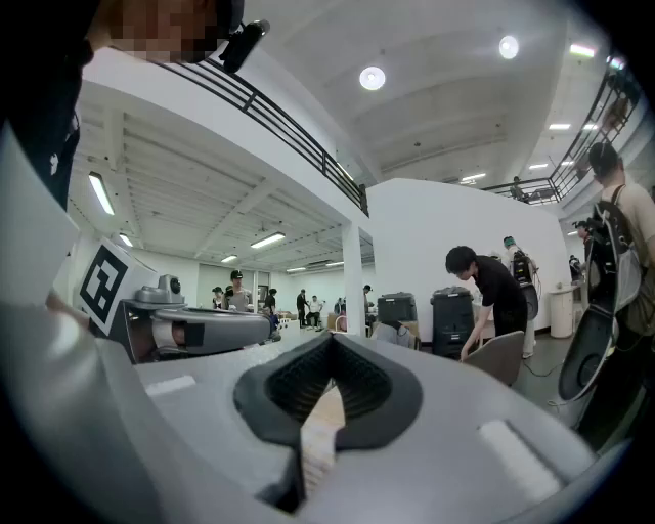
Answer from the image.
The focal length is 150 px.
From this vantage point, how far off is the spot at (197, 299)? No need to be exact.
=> approx. 411 cm
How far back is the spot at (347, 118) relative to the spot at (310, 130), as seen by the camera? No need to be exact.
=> approx. 102 cm
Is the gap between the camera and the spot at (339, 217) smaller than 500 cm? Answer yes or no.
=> yes
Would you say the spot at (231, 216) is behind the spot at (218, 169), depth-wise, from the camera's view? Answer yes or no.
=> yes
